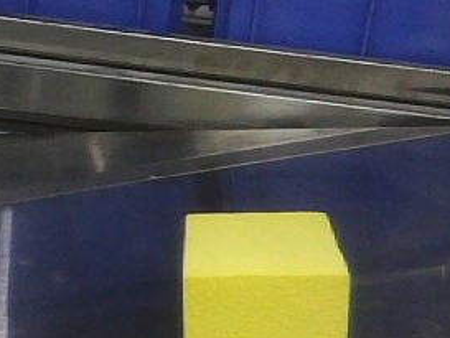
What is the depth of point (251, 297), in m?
0.289
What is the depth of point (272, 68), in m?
0.706
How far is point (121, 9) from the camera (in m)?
0.737
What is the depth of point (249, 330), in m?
0.294
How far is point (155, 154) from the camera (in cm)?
68.8
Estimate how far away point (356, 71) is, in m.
0.705
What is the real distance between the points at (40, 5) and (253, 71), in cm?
20.6
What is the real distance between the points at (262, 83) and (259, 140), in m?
0.057
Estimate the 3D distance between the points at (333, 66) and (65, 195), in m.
0.266
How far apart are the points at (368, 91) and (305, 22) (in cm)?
8.5
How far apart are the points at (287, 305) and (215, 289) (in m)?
0.027
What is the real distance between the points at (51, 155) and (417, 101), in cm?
31.9
